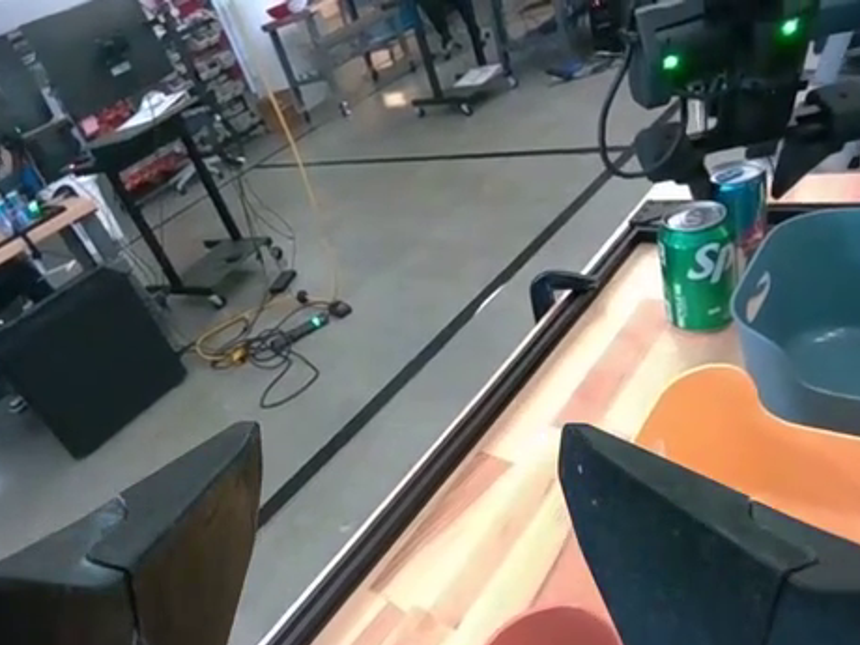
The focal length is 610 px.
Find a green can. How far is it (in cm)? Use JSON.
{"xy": [696, 242], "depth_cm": 55.4}
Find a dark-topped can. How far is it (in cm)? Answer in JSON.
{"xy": [737, 178], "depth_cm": 57.3}
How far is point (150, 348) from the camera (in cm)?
264.0
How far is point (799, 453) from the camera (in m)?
0.408
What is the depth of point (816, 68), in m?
1.862
